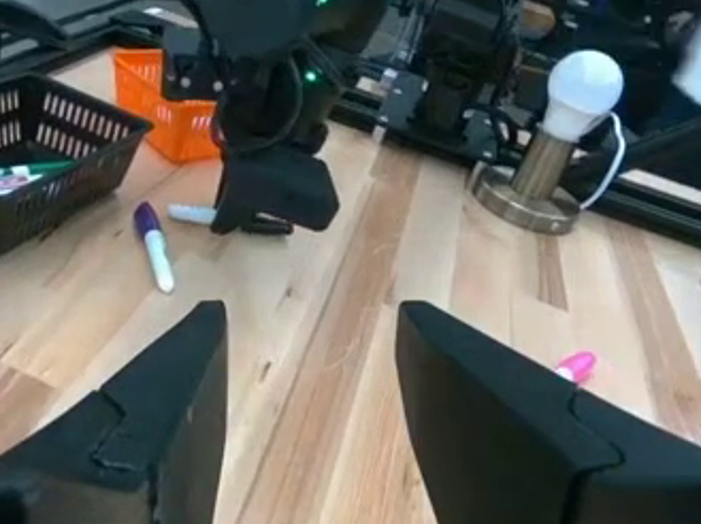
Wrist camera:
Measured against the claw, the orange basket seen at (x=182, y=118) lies left.
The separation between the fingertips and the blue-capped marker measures 36.0 centimeters.
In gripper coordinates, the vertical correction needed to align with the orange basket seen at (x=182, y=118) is 5.4 centimeters down.
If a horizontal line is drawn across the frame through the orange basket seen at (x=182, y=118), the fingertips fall below it.
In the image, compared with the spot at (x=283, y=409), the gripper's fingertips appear higher.
